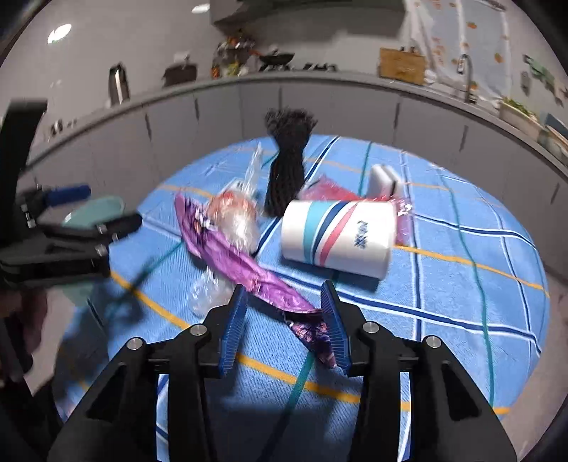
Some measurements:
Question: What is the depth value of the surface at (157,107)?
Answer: roughly 41.5 in

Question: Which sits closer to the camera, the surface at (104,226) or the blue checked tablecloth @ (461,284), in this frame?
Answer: the surface at (104,226)

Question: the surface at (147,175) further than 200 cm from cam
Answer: no

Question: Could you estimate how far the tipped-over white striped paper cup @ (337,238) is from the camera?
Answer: roughly 6.2 in

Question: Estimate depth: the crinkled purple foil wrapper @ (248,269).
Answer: roughly 6.0 in

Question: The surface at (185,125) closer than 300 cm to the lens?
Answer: yes

